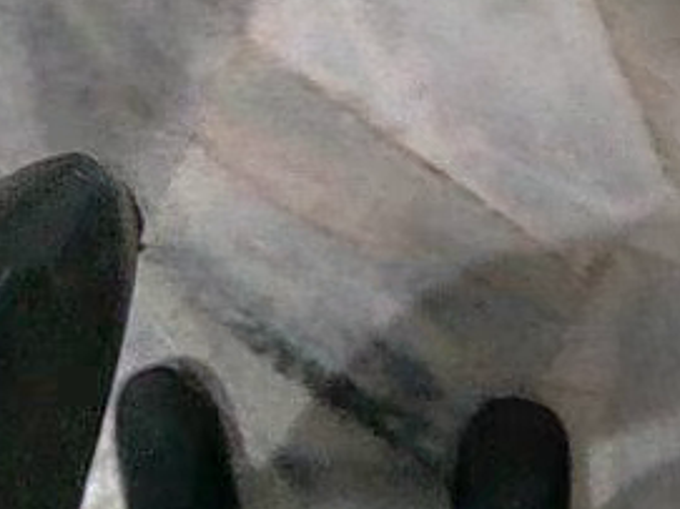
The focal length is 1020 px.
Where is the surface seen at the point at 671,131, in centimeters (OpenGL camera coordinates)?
(20.2, 7.5, -60.9)

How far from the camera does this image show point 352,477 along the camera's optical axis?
0.634 m

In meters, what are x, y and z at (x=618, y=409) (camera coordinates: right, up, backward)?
(0.168, -0.094, -0.613)

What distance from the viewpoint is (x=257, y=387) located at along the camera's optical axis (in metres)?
0.645

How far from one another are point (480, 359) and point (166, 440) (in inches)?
7.75

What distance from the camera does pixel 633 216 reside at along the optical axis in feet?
2.008

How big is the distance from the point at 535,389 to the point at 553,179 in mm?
129

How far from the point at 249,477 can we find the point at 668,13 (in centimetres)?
38.7

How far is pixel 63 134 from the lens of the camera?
663 mm

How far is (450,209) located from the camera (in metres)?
0.629

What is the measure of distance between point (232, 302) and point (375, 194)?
11.3 cm

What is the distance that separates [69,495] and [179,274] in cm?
57.0

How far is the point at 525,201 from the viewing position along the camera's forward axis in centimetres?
62.2

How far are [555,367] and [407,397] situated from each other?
0.092 meters

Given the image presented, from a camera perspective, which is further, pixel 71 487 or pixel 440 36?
pixel 440 36

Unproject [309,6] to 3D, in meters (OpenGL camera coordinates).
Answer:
(-0.019, 0.159, -0.643)

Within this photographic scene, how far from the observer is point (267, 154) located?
2.120 ft

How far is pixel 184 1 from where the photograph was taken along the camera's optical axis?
65.5cm

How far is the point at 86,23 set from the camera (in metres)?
0.663

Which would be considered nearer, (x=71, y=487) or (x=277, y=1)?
(x=71, y=487)
